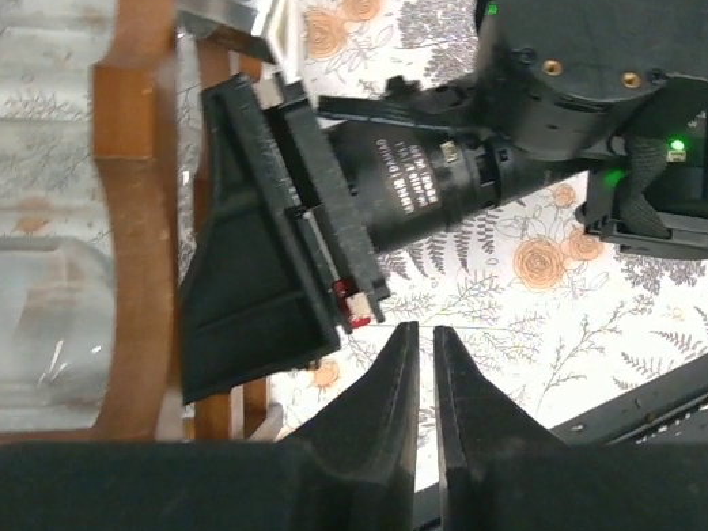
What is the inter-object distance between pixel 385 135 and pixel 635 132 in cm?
8.9

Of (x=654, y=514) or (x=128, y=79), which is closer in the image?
(x=654, y=514)

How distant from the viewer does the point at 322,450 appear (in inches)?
2.91

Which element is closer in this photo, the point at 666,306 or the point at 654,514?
the point at 654,514

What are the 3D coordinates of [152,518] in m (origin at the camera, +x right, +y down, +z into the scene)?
(-0.011, 0.014, 0.033)

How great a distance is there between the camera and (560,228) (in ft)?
1.41

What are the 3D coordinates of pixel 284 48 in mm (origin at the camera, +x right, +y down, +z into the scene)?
(-26, -86, 235)

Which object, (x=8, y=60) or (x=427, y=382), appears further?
(x=8, y=60)

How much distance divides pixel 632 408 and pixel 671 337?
6.3cm

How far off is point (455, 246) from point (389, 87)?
8.25 inches

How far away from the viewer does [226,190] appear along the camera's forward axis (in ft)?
0.69

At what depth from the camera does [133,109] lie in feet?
0.53

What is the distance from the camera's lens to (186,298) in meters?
0.22

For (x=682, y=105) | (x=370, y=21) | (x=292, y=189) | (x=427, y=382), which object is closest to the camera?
(x=427, y=382)

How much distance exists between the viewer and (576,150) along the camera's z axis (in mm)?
191

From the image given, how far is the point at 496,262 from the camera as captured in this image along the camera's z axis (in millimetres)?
424

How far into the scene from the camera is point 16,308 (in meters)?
0.22

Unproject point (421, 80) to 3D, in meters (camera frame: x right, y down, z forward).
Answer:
(0.052, -0.140, 0.438)

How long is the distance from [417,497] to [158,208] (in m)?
0.12

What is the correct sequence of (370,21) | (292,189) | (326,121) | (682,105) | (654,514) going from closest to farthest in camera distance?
(654,514) → (682,105) → (292,189) → (326,121) → (370,21)

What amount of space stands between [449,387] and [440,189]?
0.13 metres

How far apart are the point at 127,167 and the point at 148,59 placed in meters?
0.04

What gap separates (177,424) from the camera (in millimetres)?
178
